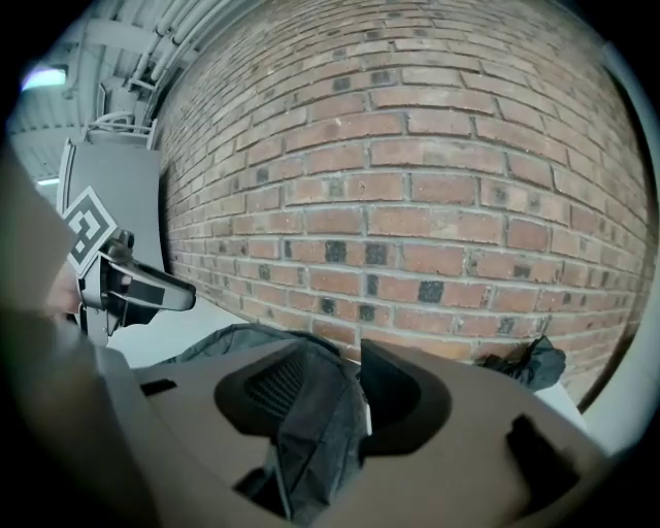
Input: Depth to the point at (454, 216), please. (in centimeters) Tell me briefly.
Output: The point at (454, 216) appears at a camera distance of 21.1cm.
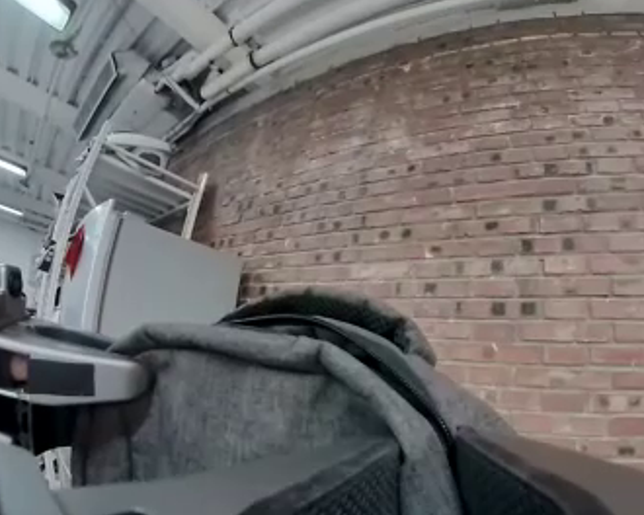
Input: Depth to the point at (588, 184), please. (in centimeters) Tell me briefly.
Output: The point at (588, 184) appears at a camera distance of 59.1cm.
